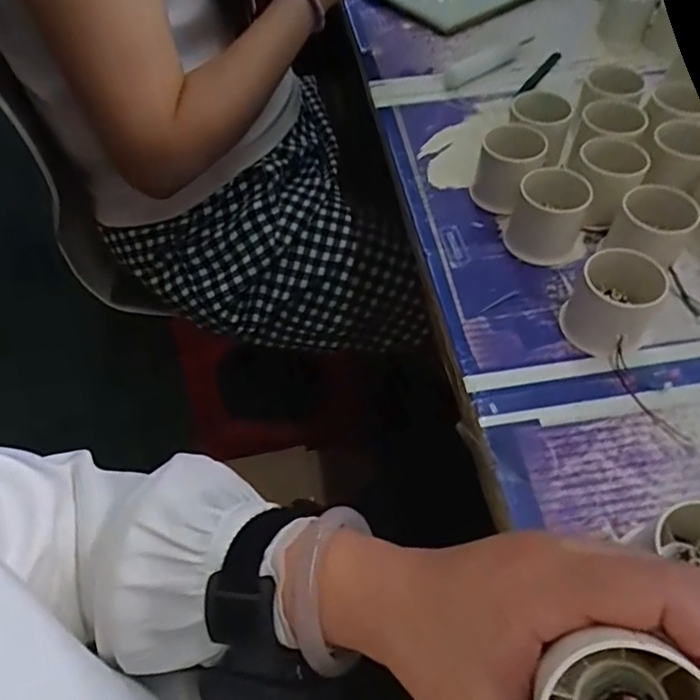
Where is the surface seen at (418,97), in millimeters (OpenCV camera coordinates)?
(70, -259, 577)

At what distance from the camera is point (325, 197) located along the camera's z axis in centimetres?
67.6

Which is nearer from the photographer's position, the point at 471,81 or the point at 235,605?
the point at 235,605

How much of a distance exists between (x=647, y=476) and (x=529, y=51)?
18.83 inches

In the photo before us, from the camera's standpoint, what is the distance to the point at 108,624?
0.265m

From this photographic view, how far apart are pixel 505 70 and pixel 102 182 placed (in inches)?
17.71

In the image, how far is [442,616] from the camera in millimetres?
199

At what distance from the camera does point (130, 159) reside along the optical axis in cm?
57.7

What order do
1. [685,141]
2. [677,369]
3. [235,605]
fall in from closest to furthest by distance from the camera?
[235,605] < [677,369] < [685,141]

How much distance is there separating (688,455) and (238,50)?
18.42 inches

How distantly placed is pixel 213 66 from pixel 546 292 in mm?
342

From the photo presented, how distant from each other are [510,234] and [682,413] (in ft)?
0.594

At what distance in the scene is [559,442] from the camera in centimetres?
34.6

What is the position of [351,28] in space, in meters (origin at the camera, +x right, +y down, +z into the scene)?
(0.001, -0.354, 0.620)

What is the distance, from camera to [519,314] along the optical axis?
15.95 inches

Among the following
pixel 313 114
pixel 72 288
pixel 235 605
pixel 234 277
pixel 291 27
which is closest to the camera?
pixel 235 605

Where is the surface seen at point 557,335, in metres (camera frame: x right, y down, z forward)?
(0.145, -0.010, 0.394)

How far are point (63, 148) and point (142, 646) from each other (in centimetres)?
52.1

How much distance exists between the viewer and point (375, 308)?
26.83 inches

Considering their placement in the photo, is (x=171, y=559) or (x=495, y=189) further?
(x=495, y=189)

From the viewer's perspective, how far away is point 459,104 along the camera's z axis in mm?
569

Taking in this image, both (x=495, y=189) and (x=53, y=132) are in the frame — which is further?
(x=53, y=132)

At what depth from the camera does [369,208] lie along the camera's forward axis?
0.698 meters
